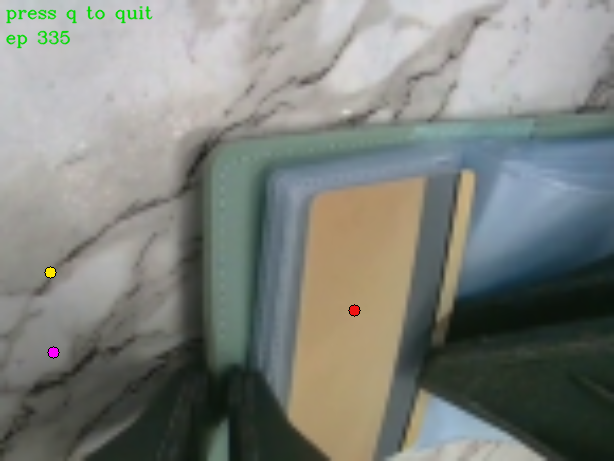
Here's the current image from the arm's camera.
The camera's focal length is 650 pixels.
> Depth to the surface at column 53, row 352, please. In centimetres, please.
12.5
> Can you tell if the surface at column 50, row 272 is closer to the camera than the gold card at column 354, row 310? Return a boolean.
true
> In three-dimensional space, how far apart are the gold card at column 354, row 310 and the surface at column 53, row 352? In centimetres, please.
7.1
